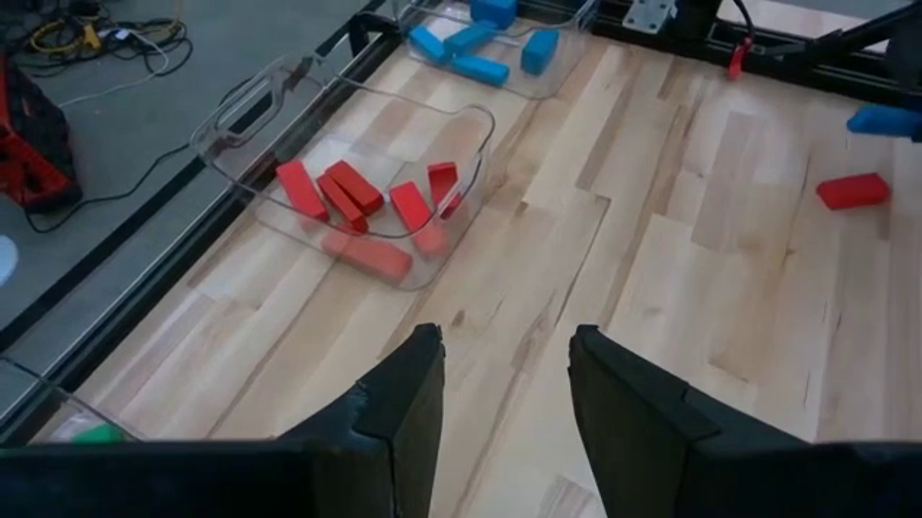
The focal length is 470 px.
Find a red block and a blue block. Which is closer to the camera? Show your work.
Red block: at (853, 192), depth: about 48.0 cm
Blue block: at (539, 49), depth: about 59.5 cm
Depths: 48.0 < 59.5
Closer: red block
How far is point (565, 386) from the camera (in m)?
0.399
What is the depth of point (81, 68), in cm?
210.5
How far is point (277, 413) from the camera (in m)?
0.396
